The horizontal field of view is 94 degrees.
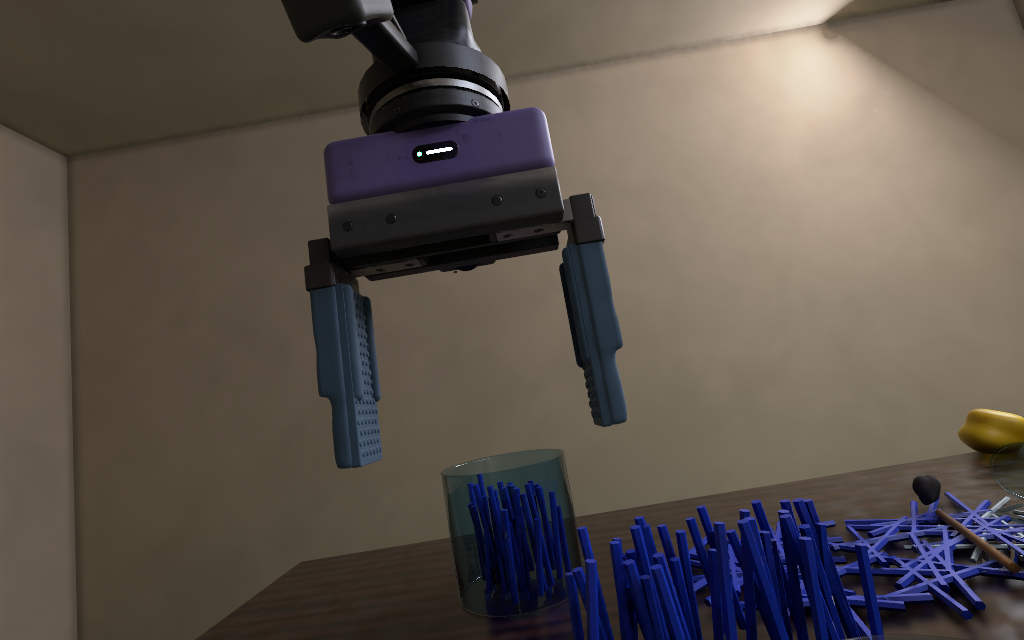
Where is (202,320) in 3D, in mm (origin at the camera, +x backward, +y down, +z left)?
(-2115, 2, 1367)

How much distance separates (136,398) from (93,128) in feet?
3.92

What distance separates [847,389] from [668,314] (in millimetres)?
776

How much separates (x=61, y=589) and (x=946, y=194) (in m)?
4.01

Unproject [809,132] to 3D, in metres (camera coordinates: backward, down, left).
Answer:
(-2.131, -0.834, -1.324)

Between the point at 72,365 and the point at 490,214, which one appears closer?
the point at 490,214

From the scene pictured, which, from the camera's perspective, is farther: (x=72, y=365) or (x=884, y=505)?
(x=72, y=365)

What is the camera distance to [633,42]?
2.12 meters

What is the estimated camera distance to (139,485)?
2.02 meters

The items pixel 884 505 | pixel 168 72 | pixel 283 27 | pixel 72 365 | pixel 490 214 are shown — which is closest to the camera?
pixel 490 214

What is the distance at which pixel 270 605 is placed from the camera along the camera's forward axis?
31.27 inches

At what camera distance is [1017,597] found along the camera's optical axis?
1.544 feet

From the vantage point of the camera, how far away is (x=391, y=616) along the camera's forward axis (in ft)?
2.20

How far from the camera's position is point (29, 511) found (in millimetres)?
1840

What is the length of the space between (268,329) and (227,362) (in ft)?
0.73

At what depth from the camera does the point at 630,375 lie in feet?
6.58

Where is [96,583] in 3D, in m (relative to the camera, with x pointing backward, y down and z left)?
(-1.966, 1.082, 1.706)

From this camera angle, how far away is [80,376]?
6.887ft

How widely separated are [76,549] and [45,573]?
0.13m

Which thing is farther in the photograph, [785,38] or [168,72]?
[785,38]

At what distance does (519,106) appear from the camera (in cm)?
220.6

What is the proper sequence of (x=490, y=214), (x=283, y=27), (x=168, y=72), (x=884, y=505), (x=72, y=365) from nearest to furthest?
(x=490, y=214), (x=884, y=505), (x=283, y=27), (x=168, y=72), (x=72, y=365)

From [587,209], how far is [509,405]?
1851mm
